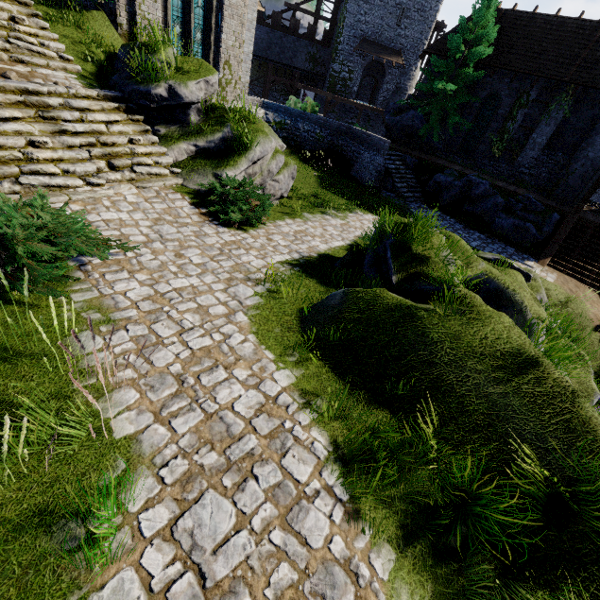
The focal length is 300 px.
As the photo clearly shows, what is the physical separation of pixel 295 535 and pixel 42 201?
5.88m

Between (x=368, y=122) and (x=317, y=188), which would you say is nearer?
(x=317, y=188)

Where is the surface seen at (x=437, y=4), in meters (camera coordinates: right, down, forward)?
(14.49, -31.11, 31.73)

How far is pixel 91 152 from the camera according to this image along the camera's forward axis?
7.47 meters

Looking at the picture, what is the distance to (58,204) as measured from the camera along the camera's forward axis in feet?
21.2

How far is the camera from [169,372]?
4.01 m

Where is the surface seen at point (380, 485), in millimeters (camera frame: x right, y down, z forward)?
(937, 2164, 3536)

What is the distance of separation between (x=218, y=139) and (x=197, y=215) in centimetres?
319

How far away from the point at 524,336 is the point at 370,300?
97.6 inches

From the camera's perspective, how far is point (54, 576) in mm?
2310

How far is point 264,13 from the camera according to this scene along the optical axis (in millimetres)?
17755

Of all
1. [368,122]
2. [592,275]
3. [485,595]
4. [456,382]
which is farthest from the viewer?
[368,122]

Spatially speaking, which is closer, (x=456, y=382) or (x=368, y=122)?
(x=456, y=382)

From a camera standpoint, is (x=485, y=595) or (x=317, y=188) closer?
(x=485, y=595)

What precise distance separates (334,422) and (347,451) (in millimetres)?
386

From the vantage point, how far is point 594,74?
17.7 meters

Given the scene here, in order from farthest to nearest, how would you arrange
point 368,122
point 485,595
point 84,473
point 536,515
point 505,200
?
1. point 368,122
2. point 505,200
3. point 536,515
4. point 485,595
5. point 84,473

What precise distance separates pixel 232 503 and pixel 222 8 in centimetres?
1811

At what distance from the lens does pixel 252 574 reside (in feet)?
8.52

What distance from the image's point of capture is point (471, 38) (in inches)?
733

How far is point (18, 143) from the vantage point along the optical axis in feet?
21.1

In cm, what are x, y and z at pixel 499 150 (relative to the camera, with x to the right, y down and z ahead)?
(1418, -1063, 2148)

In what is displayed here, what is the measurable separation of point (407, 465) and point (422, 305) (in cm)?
283
